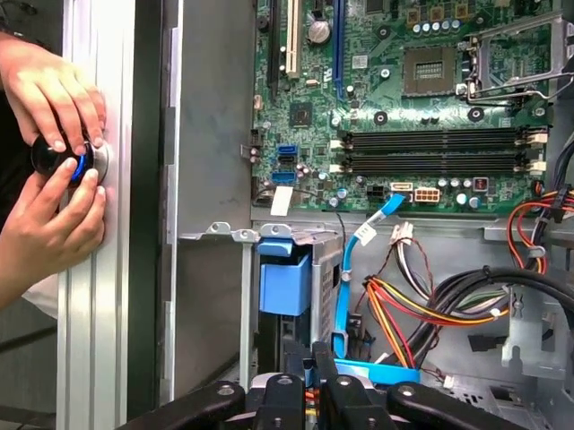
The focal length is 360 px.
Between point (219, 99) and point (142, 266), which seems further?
point (219, 99)

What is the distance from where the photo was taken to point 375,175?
1.020 ft

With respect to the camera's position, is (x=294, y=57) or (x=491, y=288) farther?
(x=294, y=57)

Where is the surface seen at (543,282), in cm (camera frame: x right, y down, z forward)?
(16.0, 3.9, 21.8)

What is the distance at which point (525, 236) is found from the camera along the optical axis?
264 mm

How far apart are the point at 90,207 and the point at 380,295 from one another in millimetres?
333

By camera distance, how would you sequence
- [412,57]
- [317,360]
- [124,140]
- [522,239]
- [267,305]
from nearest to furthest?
[317,360] < [267,305] < [522,239] < [412,57] < [124,140]

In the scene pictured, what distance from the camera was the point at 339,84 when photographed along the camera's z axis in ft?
1.012

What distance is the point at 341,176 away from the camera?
0.320m

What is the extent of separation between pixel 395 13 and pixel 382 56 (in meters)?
0.037

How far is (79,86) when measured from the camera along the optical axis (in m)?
0.394

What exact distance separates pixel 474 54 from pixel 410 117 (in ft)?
0.223

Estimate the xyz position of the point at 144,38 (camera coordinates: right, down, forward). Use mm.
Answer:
(-79, -101, 195)

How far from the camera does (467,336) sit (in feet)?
1.001

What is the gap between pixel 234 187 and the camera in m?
0.322

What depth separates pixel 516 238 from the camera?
0.276 meters

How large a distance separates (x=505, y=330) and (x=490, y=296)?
0.133ft

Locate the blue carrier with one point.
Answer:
[285,282]
